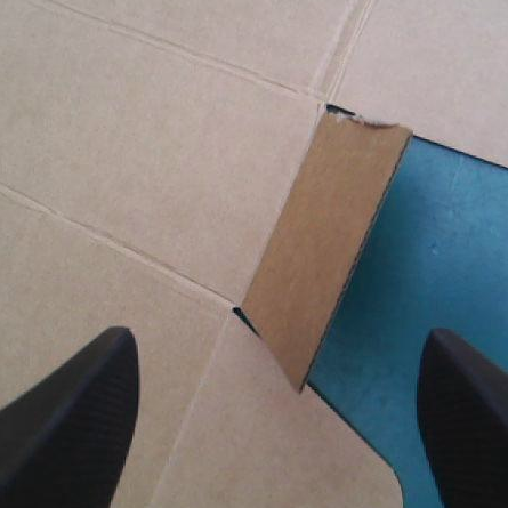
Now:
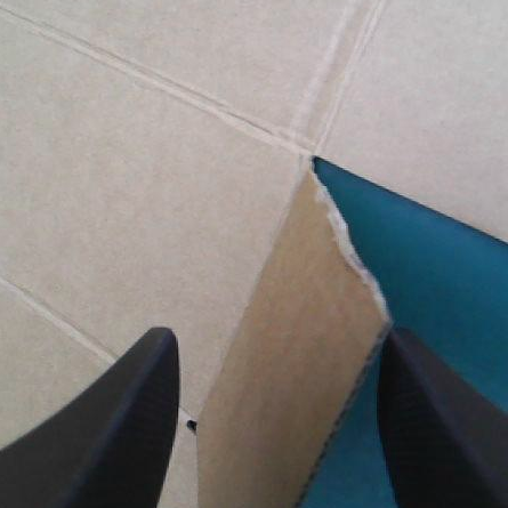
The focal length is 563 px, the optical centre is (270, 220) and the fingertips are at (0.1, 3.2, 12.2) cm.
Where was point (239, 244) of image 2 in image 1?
[272, 171]
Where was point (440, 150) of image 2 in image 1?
[413, 94]
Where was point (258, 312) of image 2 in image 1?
[292, 210]
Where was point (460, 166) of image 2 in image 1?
[427, 103]
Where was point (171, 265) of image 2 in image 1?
[218, 192]
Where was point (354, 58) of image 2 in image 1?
[354, 38]
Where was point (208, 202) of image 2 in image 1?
[247, 143]
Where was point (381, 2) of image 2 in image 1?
[371, 3]
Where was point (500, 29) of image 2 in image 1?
[447, 17]
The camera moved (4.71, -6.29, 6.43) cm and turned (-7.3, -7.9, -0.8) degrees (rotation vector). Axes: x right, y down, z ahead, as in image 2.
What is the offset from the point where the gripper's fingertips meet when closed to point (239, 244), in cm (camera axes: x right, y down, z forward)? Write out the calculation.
Match in image 1: (272, 171)
Lens distortion: small
With the camera's turn undone = (272, 171) rotated by (7.3, 7.9, 0.8) degrees = (352, 97)
Disparity in y = 97 - 244 = -147 px
Pixels from centre = 97 - 220 = -123 px
Depth = (focal length · move down - pixels from centre · move ahead) / disparity = (563 · (-6.29) - (-123) · 6.43) / (-147) = (-3541.27 - (-790.89)) / (-147) = -2750.38 / (-147) = 18.7 cm
Right of the camera = (x - centre x) · depth / focal length = (239 - 270) · 18.7 / 563 = -1.0 cm
Down from the camera = (y - centre y) · depth / focal length = (244 - 220) · 18.7 / 563 = 0.8 cm
From the fingertips = (right, down, depth) - fingertips = (-1.0, 0.8, 18.7) - (0.1, 3.2, 12.2) = (-1.1, -2.4, 6.5) cm
Would closing now pinch that exact spot? no
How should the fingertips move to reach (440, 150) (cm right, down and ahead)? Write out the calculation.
Match in image 1: (413, 94)
Lens distortion: small
With the camera's turn undone = (413, 94) rotated by (7.3, 7.9, 0.8) degrees = (509, 11)
Disparity in y = 11 - 150 = -139 px
Pixels from centre = 11 - 220 = -209 px
Depth = (focal length · move down - pixels from centre · move ahead) / disparity = (563 · (-6.29) - (-209) · 6.43) / (-139) = (-3541.27 - (-1343.87)) / (-139) = -2197.4 / (-139) = 15.8 cm
Right of the camera = (x - centre x) · depth / focal length = (440 - 270) · 15.8 / 563 = 4.8 cm
Down from the camera = (y - centre y) · depth / focal length = (150 - 220) · 15.8 / 563 = -2.0 cm
From the fingertips = (right, down, depth) - fingertips = (4.8, -2.0, 15.8) - (0.1, 3.2, 12.2) = (4.7, -5.2, 3.6) cm
Would closing now pinch that exact spot? no
